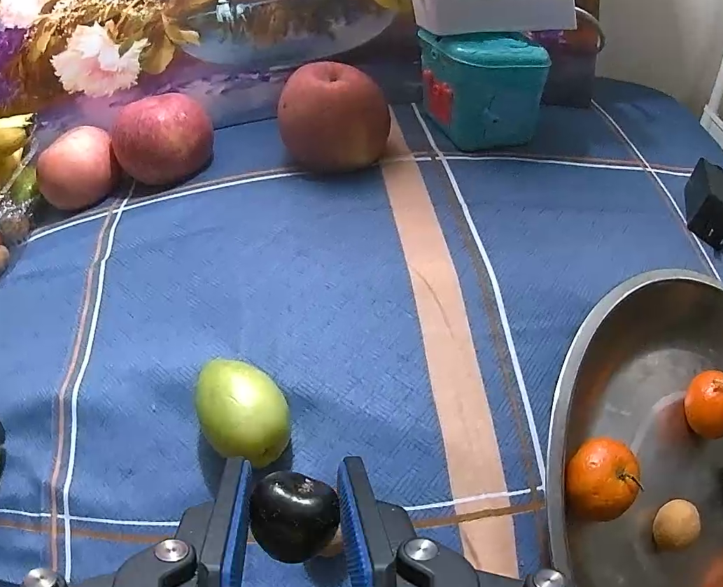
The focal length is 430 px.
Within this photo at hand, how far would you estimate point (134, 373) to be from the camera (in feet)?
0.675

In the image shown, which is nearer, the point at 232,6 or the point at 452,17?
the point at 452,17

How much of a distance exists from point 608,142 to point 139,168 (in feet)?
1.275

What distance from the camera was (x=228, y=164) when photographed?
30.6 cm

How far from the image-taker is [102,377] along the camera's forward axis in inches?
8.05

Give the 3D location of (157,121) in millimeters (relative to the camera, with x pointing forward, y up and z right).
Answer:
(263, 128, -137)

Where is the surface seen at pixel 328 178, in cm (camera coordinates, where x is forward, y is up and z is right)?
(28.4, 7.8, -2.0)

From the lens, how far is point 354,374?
0.201 metres

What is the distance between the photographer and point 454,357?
0.205 m

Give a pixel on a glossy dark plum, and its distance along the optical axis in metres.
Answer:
(295, 516), 0.099 metres

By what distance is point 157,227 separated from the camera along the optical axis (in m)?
0.268

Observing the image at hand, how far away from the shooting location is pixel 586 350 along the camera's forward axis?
0.173 metres

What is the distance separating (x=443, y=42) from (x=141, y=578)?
0.316 meters

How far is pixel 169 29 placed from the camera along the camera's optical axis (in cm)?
27.0

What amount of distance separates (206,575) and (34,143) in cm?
38.3

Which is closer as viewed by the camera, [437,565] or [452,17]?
[437,565]

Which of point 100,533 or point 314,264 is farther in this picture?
point 314,264

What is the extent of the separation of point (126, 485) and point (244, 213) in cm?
17.9
